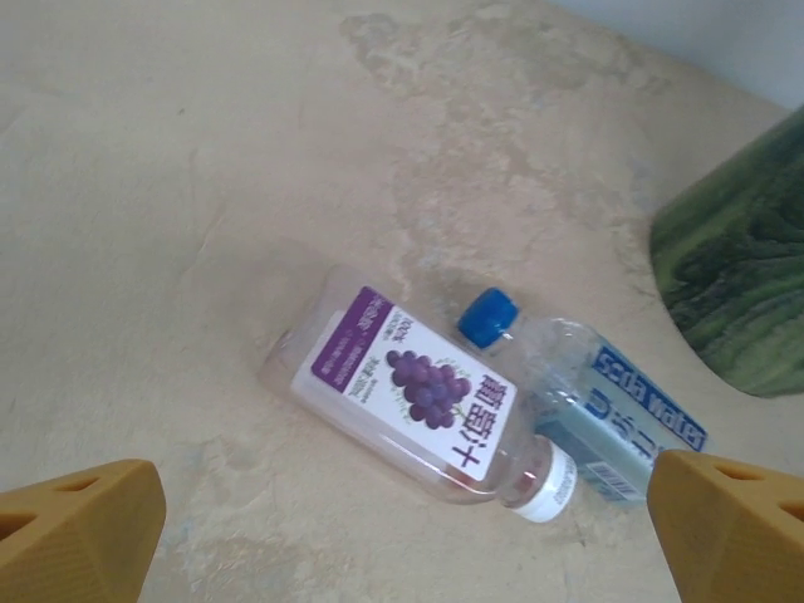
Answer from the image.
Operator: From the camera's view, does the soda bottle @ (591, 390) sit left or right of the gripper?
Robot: right
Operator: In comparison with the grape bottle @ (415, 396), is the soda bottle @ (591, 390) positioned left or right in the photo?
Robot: right
